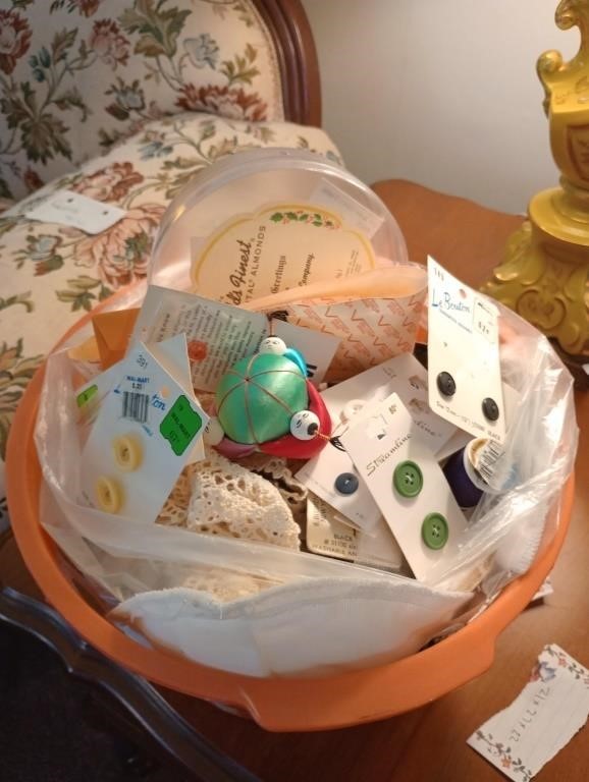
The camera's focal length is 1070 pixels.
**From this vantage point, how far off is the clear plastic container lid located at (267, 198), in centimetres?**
63.9 centimetres

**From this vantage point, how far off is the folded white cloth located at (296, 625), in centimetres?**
49.6 centimetres

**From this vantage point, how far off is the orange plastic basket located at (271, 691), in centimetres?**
50.4 centimetres

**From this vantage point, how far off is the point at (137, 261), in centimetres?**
80.3 centimetres

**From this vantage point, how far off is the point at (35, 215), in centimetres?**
83.9 centimetres

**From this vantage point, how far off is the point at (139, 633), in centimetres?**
53.6 centimetres

